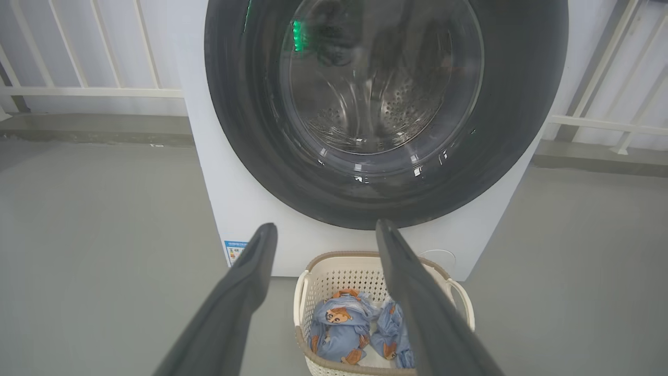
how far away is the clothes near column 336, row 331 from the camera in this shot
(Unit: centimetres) The clothes near column 336, row 331 is at a depth of 45.8 centimetres.
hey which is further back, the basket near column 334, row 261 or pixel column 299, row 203 Ranking the basket near column 334, row 261 and pixel column 299, row 203 by depth, the farther comes out as the basket near column 334, row 261.
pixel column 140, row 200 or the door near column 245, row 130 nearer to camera Measured from the camera, the closer of pixel column 140, row 200 and the door near column 245, row 130 is the door near column 245, row 130.
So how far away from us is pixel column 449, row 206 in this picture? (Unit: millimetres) The range from the camera to pixel column 449, row 206 is 452 millimetres.
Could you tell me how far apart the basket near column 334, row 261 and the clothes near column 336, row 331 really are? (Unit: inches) Taking depth into account, the basket near column 334, row 261 and the clothes near column 336, row 331 are 5.5 inches apart.
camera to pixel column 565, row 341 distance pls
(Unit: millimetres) The z-distance from the camera to pixel column 565, row 341 is 547 millimetres.
